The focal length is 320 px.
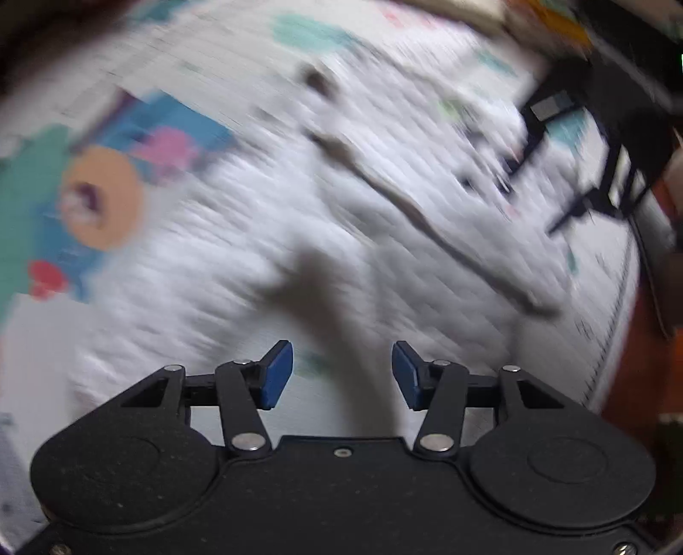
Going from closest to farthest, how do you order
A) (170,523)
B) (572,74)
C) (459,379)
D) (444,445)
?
(170,523), (444,445), (459,379), (572,74)

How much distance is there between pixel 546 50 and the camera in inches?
16.33

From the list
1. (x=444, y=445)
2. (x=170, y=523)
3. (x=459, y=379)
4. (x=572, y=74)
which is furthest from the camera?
(x=572, y=74)

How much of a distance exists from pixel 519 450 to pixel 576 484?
1.6 cm

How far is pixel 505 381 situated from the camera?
3.29 inches

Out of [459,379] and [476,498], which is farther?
[459,379]

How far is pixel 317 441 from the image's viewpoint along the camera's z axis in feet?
0.20

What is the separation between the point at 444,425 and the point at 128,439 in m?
0.07

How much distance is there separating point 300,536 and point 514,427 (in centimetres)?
5.2

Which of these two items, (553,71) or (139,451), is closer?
(139,451)

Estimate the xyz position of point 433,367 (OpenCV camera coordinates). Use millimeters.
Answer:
(31, 31, 104)

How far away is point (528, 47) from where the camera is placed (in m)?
0.43

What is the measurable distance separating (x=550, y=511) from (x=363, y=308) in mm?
200

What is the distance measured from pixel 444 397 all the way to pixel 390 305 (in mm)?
154

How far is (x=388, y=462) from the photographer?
56mm

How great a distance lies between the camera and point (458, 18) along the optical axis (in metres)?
0.41

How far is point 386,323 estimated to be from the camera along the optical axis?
0.23 metres

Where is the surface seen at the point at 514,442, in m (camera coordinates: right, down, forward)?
(0.037, 0.036, 0.055)

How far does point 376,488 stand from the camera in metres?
0.05

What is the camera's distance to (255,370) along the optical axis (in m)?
0.10

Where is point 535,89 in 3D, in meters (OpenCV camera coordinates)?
(0.142, -0.138, 0.171)

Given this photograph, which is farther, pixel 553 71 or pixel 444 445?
pixel 553 71

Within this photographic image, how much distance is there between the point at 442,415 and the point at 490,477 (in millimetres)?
24
